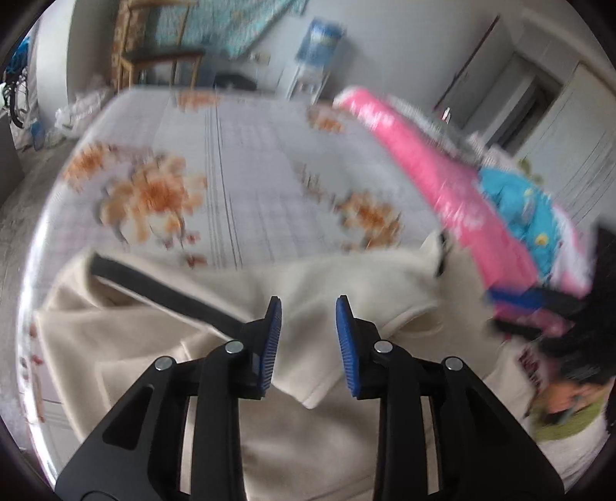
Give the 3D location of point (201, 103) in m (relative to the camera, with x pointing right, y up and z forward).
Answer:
(-0.200, 0.262, 0.346)

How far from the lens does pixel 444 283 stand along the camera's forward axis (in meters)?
0.26

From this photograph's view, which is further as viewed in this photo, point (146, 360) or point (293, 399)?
point (293, 399)

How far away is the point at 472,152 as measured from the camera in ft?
2.53

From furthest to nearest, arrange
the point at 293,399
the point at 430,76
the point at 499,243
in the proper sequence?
the point at 430,76 → the point at 499,243 → the point at 293,399

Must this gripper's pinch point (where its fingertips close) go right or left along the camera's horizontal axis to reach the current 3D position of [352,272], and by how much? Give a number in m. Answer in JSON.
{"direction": "right", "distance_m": 0.038}

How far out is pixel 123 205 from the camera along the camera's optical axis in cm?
18.1

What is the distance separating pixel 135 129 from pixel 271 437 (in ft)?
1.30

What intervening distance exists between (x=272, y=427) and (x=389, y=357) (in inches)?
3.94

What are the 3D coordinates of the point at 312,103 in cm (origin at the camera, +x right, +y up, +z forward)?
(0.6, 35.0, 51.0)

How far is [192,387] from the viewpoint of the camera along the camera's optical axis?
0.06 m

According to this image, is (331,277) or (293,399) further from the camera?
(331,277)

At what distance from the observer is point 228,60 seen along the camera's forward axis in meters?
1.22

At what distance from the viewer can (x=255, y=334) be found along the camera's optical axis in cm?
8.6

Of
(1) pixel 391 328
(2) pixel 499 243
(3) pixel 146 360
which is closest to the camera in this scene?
(3) pixel 146 360

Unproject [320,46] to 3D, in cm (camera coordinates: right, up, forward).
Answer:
(7.2, 136.5, 119.3)

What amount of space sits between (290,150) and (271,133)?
5.0cm

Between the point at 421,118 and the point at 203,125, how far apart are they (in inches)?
24.71

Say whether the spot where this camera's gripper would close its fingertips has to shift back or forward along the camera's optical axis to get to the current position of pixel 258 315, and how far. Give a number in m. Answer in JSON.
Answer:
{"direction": "forward", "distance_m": 0.030}

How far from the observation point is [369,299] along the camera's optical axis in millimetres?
182

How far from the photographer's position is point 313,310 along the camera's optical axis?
0.17 meters

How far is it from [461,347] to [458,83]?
2623 millimetres

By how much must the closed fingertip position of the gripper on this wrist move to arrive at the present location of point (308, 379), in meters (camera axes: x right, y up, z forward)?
(0.000, -0.050, 0.003)

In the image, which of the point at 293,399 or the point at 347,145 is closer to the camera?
the point at 293,399

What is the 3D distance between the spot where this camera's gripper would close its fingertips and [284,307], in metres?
0.05

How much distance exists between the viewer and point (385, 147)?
1.563 feet

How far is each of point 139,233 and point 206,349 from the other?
12.8 cm
